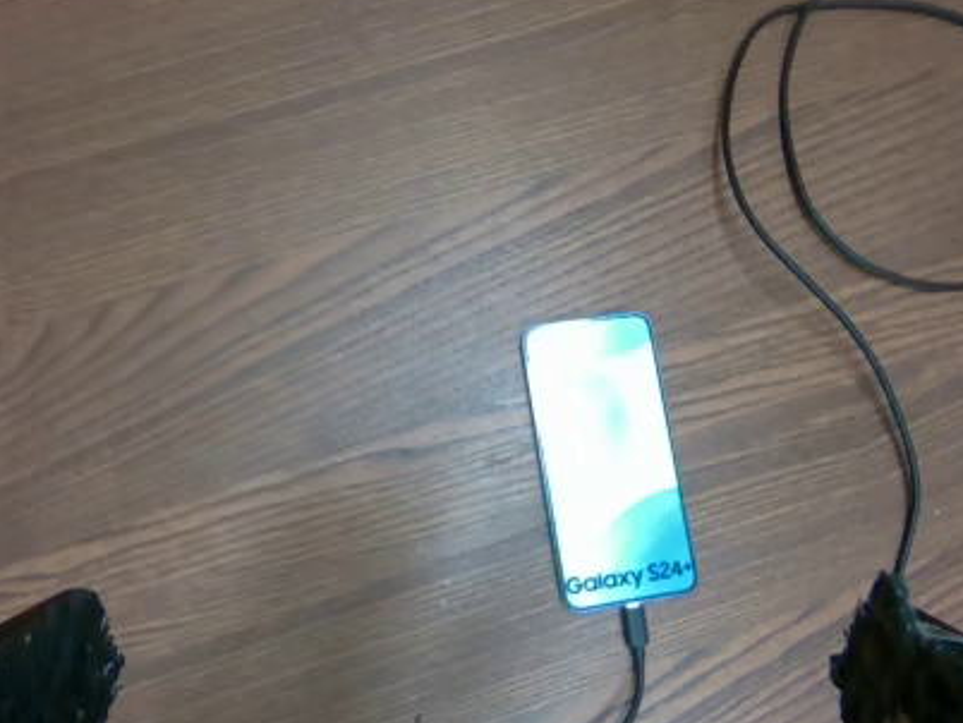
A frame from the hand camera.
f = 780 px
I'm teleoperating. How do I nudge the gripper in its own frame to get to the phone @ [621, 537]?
2.8 in to the right, 8.0 in down, 10.6 in forward.
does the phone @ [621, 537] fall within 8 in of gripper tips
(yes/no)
No.
